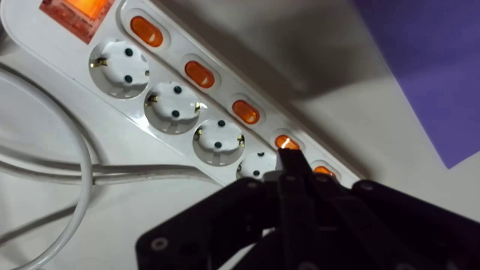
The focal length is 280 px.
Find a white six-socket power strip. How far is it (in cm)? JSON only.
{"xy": [120, 47], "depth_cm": 19.1}
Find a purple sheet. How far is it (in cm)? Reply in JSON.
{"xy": [425, 31], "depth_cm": 21.5}
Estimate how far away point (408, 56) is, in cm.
22.3
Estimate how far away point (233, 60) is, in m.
0.221
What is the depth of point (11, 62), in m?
0.217
